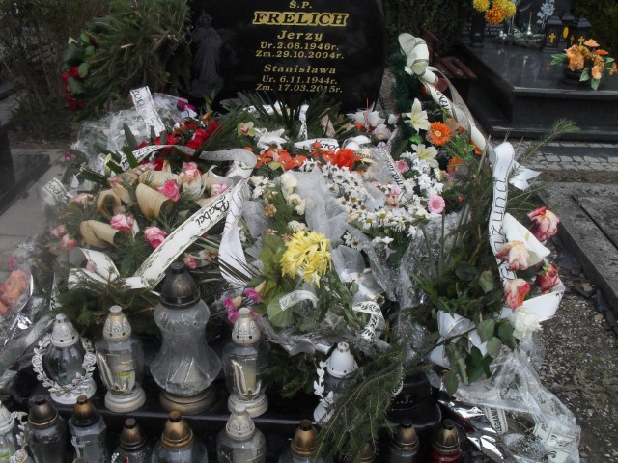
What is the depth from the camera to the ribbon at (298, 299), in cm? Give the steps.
Edges: (278, 302), (317, 297)
Physical size across the line of sight ≈ 10.3 cm
Apparent size = √((317 - 278)² + (302 - 297)²) = 39 px
Focal length ≈ 620 px
Distance = focal length × physical size / apparent size = 620 × 10.3 / 39 = 163.7 cm
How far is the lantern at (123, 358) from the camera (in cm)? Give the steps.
Edges: (113, 305), (127, 412)
Physical size across the line of sight ≈ 23.8 cm
Apparent size = √((127 - 113)² + (412 - 305)²) = 108 px
Distance = focal length × physical size / apparent size = 620 × 23.8 / 108 = 136.6 cm
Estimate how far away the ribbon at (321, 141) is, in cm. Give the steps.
Edges: (294, 144), (338, 144)
Physical size across the line of sight ≈ 16.9 cm
Apparent size = 338 - 294 = 44 px
Distance = focal length × physical size / apparent size = 620 × 16.9 / 44 = 238.1 cm
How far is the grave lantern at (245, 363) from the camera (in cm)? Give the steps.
Edges: (243, 307), (252, 417)
Physical size across the line of sight ≈ 27.1 cm
Apparent size = √((252 - 243)² + (417 - 307)²) = 110 px
Distance = focal length × physical size / apparent size = 620 × 27.1 / 110 = 152.7 cm
